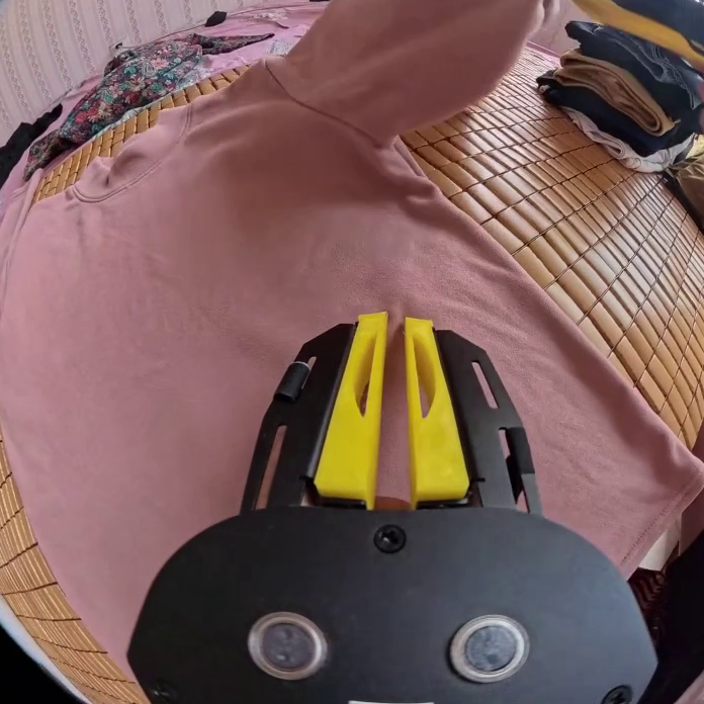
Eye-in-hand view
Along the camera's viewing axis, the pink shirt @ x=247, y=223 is 0.192m out.
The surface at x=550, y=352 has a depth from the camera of 0.151m.
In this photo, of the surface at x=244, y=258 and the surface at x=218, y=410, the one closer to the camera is the surface at x=218, y=410.
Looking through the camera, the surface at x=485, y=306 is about 0.163m away.
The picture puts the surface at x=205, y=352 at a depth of 0.163m.
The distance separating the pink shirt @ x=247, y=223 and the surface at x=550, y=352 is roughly 0.229m.
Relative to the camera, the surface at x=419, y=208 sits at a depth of 0.188m.
